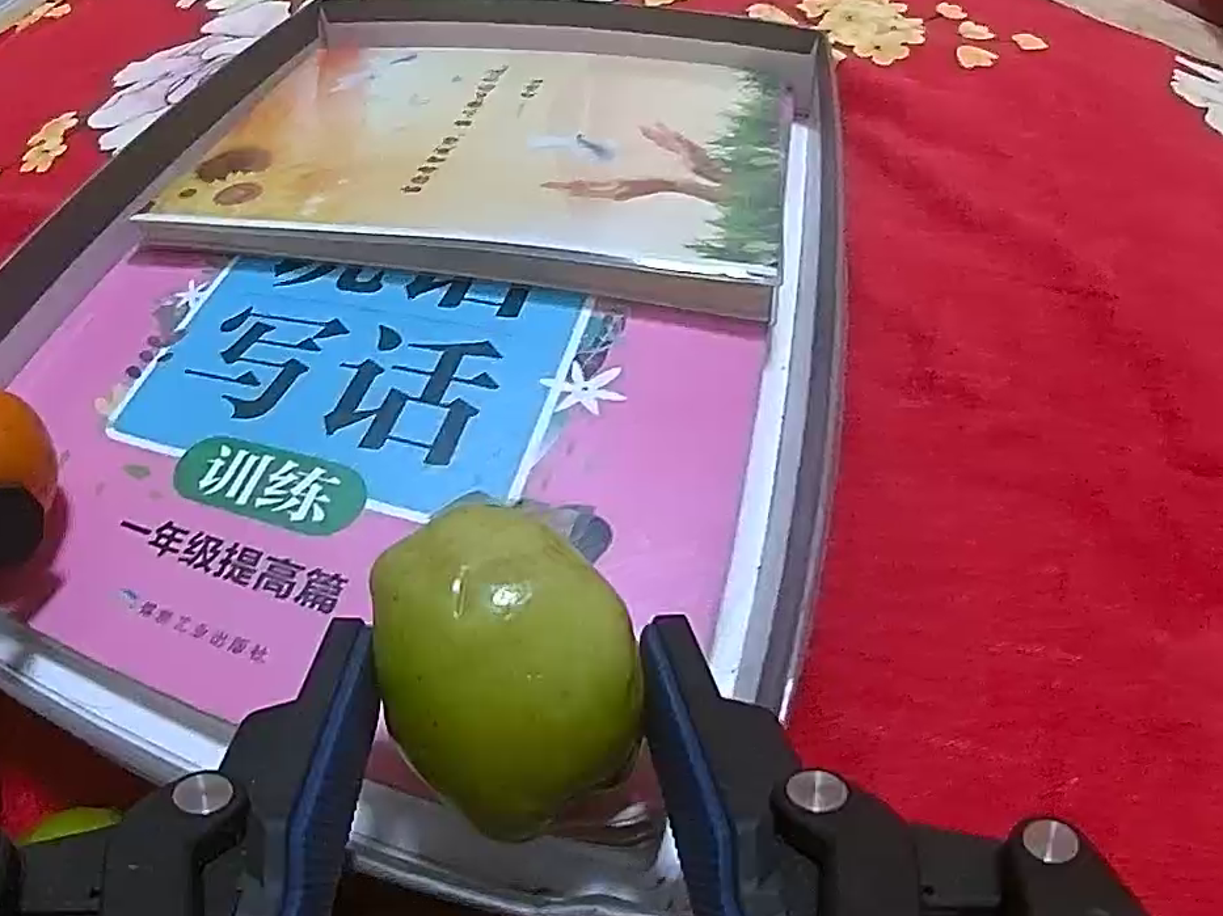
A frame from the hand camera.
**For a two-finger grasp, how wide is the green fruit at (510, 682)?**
3.7 centimetres

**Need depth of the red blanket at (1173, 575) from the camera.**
13.7 centimetres

